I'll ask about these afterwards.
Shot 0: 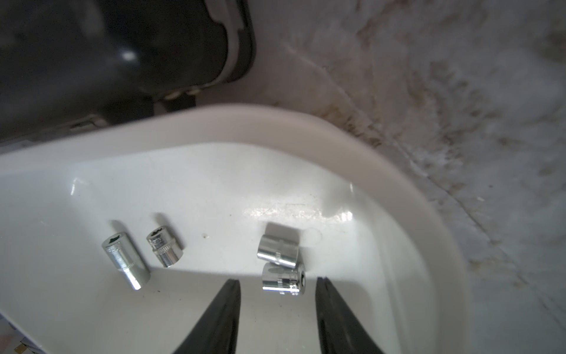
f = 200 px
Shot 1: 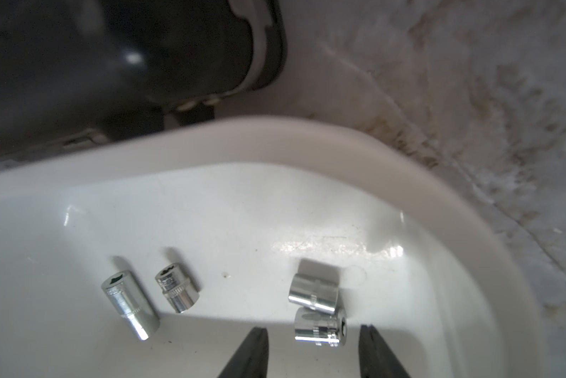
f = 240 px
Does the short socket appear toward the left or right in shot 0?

Left.

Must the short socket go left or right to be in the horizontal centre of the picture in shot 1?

Right.

